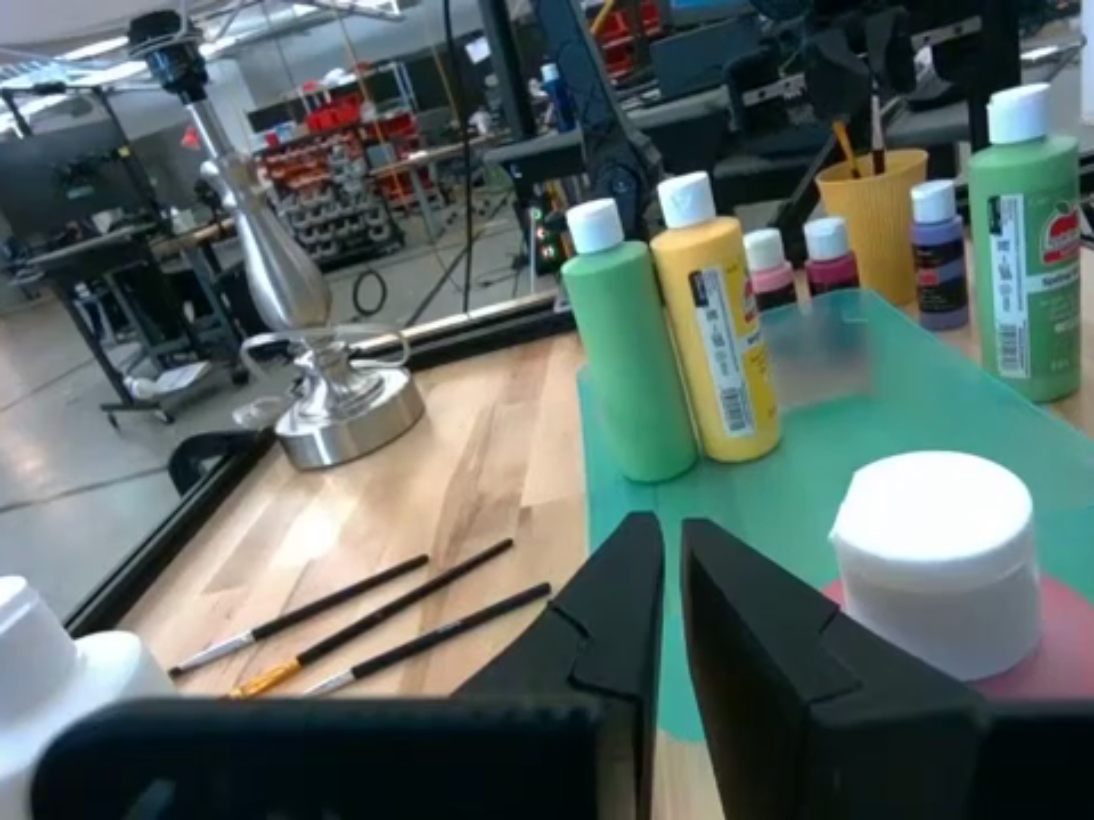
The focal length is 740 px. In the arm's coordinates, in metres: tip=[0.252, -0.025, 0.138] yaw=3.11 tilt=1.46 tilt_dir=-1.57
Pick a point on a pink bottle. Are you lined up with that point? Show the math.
Pink bottle: pixel (937, 568)
Where the gripper would land if lowered straight down: below the picture
Offset right in the picture: about 0.035 m
Offset up in the picture: about -0.009 m, after correcting for the viewing angle (in raw pixels, the point is above the landing spot)
Picture right, in the arm's axes = (cos(yaw), sin(yaw)) = (cos(3.11), sin(3.11)) = (-1.000, 0.032)
Picture up, in the arm's axes = (-sin(yaw), cos(yaw)) = (-0.032, -1.000)
Move = offset right * picture right + offset up * picture up = 0.035 * (-1.000, 0.032) + (-0.009) * (-0.032, -1.000) = (-0.035, 0.010) m
Goal = tip + move = (0.252, -0.025) + (-0.035, 0.010) = (0.217, -0.015) m
Length of the move = sqrt((-0.035)^2 + 0.010^2) = 0.036 m
Lined up (within 0.02 m)? 0.036 >= 0.02, so no
